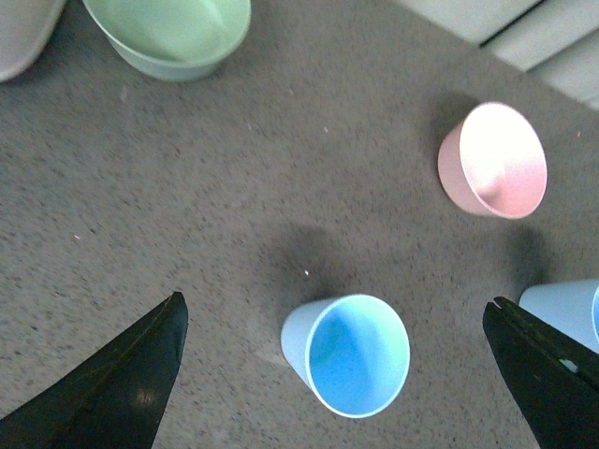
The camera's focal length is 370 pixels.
the point at <193, 263> camera range:
29.1 cm.
the point at <296, 227> observed depth:
32.9 cm.
more remote of the point at <319, 94> and the point at <566, 266>:
The point at <566, 266>.
farther item, the point at <131, 276> vs the point at <530, 65>:
The point at <530, 65>.
direct distance the point at <193, 263>–the point at <131, 276>:
4.5 cm.
